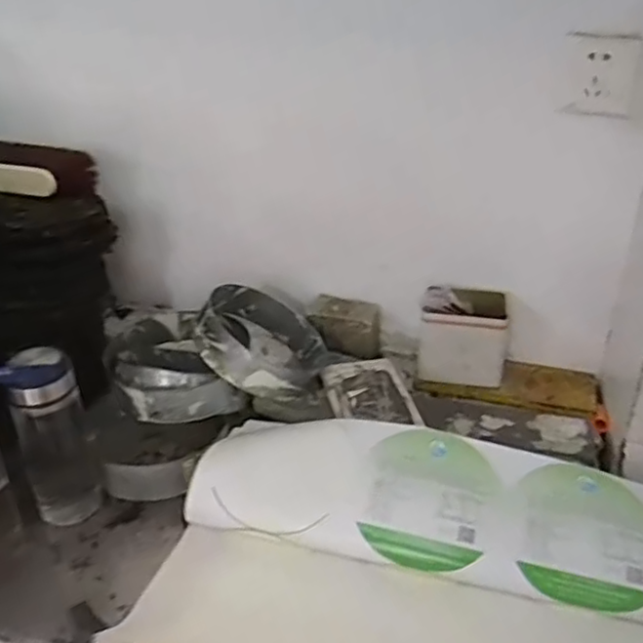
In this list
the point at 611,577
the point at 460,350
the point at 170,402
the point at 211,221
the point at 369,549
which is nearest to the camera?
the point at 611,577

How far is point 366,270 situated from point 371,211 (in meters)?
0.10

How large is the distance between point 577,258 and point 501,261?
4.24 inches

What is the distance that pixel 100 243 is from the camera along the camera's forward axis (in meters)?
0.93

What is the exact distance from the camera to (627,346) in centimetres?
90.6

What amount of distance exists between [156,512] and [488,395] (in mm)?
460

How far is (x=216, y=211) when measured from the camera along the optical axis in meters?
1.05

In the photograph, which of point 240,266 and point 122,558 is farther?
point 240,266

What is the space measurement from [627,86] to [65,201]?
0.74m

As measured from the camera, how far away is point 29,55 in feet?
3.29

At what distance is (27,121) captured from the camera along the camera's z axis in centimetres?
104.3

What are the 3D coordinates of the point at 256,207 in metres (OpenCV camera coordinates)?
(-0.103, -0.181, 1.026)

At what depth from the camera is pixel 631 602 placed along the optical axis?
61.1 cm

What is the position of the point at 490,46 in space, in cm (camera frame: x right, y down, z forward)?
(21.8, -35.5, 80.9)

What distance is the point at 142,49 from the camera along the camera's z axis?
97.4 cm

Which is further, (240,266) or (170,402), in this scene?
(240,266)

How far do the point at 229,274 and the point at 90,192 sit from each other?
0.26 meters

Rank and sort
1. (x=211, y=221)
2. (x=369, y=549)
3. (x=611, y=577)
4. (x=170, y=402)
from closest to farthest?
(x=611, y=577) < (x=369, y=549) < (x=170, y=402) < (x=211, y=221)

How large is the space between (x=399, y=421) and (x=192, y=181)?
52.7 cm

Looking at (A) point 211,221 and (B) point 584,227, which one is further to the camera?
(A) point 211,221

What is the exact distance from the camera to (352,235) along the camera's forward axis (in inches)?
39.51

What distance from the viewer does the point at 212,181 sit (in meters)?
1.03

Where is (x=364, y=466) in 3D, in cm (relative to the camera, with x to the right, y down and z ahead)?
(4.8, 16.0, 72.3)
